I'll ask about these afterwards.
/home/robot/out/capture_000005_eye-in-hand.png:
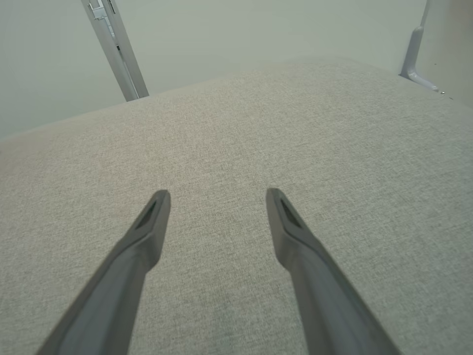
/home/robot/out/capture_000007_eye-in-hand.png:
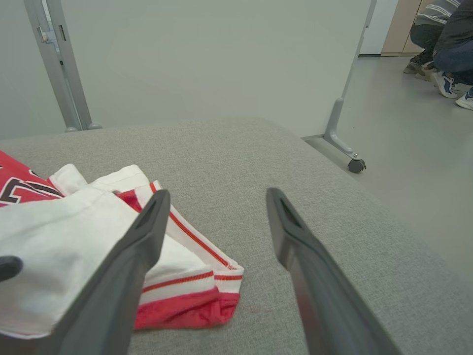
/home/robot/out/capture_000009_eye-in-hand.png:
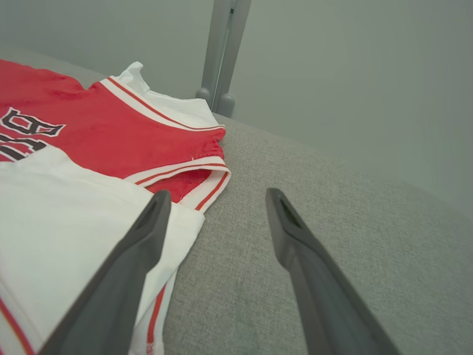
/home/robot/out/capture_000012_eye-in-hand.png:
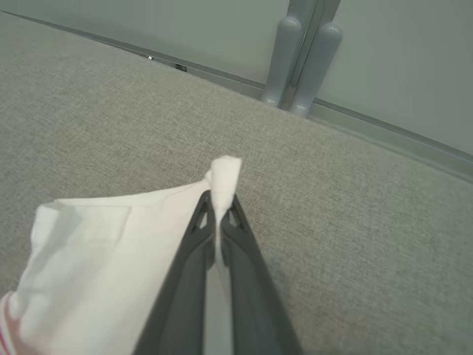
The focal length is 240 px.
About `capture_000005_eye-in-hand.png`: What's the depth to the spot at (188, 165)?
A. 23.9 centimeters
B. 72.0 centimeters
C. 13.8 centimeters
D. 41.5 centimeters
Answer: A
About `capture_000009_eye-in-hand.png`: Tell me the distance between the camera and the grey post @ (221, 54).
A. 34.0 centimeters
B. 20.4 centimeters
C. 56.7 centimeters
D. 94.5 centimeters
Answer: C
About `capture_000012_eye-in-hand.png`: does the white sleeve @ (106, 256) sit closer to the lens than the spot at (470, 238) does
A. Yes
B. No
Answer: A
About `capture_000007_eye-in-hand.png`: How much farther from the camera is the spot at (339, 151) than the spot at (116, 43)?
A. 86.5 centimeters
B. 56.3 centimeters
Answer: B
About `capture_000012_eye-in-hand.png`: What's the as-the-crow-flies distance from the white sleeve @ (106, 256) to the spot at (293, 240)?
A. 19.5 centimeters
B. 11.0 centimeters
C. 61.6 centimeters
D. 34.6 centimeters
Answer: B
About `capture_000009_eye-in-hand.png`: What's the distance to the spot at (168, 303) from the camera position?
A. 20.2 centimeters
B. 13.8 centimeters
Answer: B
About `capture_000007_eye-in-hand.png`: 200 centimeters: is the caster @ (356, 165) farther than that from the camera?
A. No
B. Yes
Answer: A
